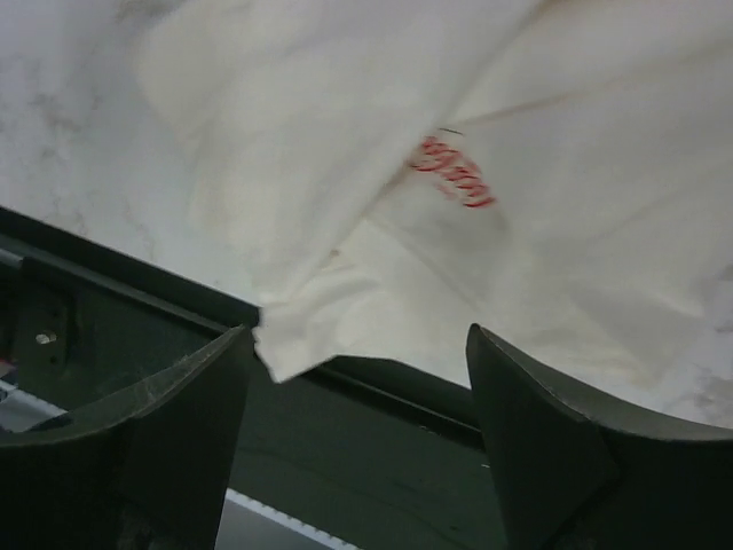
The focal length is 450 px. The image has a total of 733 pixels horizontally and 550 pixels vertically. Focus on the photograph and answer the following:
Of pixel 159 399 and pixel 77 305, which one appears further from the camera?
pixel 77 305

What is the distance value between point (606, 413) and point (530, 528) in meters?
0.035

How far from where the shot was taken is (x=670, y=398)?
0.236 meters

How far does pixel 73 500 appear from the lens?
0.193 ft

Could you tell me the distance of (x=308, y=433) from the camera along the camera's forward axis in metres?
0.300

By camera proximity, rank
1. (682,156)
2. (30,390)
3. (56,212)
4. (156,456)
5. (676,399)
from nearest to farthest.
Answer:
(156,456) → (682,156) → (676,399) → (56,212) → (30,390)

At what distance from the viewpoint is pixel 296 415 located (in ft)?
0.979

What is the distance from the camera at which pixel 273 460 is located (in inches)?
12.31

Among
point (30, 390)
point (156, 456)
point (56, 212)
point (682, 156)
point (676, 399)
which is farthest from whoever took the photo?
point (30, 390)

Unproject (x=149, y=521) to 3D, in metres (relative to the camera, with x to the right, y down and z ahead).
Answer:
(-0.038, 0.044, 0.079)

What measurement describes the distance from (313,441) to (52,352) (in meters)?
0.208

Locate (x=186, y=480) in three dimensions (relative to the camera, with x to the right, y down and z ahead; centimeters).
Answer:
(-3.8, 4.3, 9.4)

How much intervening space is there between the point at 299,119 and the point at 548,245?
0.148 metres

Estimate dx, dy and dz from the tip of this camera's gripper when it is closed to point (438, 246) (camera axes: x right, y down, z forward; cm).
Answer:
(4.2, -3.7, 9.6)

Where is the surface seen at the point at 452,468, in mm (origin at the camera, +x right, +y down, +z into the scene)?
(56, 121, 280)

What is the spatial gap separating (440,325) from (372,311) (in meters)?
0.040

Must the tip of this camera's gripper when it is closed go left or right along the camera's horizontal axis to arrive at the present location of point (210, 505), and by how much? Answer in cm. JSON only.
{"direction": "left", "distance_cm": 3.6}

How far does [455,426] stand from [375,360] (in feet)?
0.213

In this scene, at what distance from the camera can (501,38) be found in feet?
0.684

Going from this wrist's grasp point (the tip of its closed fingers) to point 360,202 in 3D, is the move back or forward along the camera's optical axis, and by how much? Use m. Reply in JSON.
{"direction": "forward", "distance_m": 0.100}

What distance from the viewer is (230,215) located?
0.272 metres

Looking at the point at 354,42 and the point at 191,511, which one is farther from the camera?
the point at 354,42

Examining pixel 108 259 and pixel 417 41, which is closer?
pixel 417 41

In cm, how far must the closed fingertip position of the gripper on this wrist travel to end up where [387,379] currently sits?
13.9

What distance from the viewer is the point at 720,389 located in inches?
8.98

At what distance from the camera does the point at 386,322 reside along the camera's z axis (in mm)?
266

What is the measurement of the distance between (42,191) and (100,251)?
0.055 metres
